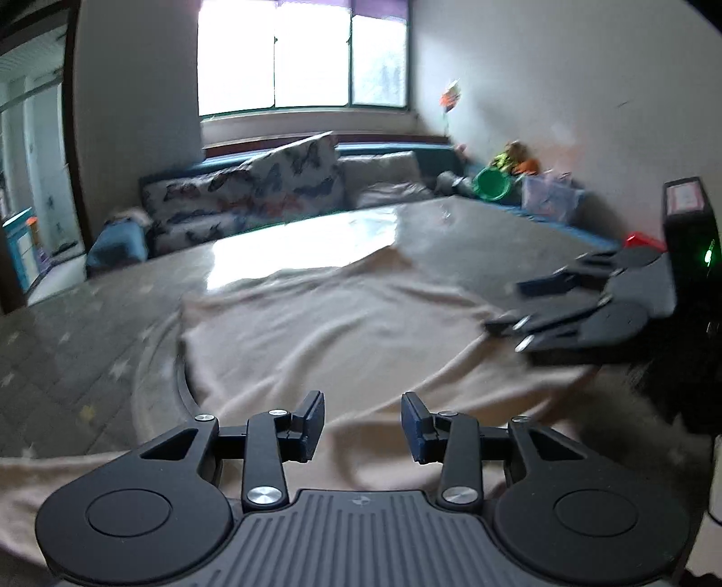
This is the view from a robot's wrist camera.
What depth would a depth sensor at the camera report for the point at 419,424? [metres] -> 0.10
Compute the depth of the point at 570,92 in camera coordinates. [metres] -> 1.52
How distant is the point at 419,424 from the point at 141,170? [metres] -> 2.08
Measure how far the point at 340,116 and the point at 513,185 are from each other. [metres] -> 1.55
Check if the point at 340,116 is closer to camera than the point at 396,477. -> nope
